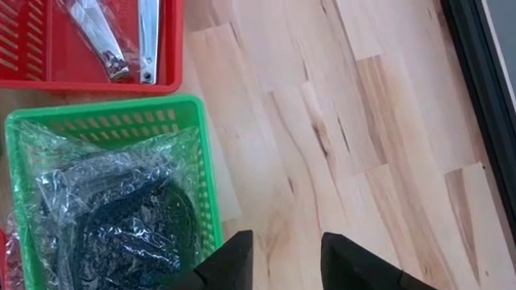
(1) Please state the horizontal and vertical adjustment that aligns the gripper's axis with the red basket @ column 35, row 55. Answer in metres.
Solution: In the gripper frame, pointing the fingers straight at the red basket @ column 35, row 55 calls for a shift of 0.17 m left and 0.06 m up.
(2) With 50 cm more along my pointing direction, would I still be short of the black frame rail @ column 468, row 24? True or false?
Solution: False
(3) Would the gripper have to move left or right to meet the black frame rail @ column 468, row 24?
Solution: The black frame rail @ column 468, row 24? right.
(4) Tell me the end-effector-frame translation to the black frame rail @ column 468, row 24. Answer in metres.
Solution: Go 0.17 m right, 0.09 m up and 0.22 m forward.
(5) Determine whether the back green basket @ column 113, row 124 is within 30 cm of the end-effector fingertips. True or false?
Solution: True
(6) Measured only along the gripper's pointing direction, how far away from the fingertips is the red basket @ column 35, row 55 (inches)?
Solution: Still 6 in.
